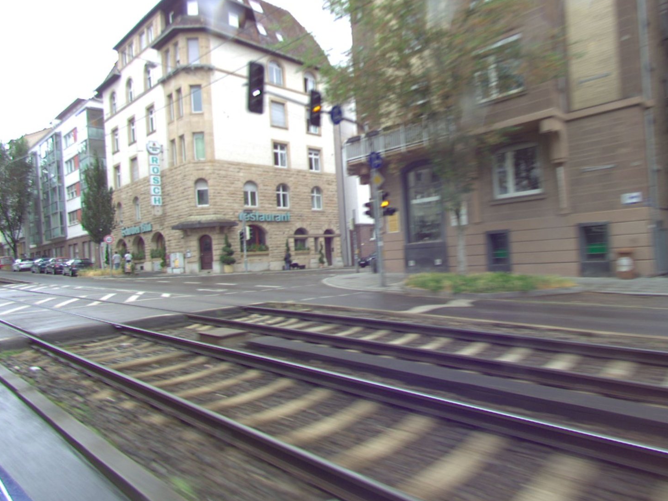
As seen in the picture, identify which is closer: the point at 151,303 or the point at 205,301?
the point at 151,303

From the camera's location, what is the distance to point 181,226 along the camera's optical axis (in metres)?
34.3

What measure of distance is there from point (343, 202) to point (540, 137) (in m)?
29.8

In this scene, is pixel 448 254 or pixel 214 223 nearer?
pixel 448 254

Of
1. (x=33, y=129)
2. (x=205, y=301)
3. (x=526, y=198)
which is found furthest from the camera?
(x=33, y=129)

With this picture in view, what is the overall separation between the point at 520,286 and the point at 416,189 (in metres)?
8.45

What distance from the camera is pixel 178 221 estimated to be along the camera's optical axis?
3459 cm

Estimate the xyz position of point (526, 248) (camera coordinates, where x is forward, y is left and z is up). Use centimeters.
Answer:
(1576, -676, 6)

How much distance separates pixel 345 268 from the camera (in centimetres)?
2018

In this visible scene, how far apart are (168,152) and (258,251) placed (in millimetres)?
9863

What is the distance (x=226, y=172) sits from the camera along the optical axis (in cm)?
3390

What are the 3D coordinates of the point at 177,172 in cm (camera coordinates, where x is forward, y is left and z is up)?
(3432, 1142, 554)

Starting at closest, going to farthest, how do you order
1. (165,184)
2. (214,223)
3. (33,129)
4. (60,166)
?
(214,223) < (165,184) < (60,166) < (33,129)

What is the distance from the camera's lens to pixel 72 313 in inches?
360

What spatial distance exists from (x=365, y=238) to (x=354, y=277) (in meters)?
27.8

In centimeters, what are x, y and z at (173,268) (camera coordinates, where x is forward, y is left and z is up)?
(3049, 1042, -117)

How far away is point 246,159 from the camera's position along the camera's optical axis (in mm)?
35105

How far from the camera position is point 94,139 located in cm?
4914

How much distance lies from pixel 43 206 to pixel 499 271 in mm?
64805

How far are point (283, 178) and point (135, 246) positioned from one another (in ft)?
46.1

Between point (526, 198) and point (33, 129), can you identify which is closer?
point (526, 198)

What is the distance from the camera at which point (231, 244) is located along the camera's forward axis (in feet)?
107

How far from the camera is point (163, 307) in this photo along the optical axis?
33.7ft
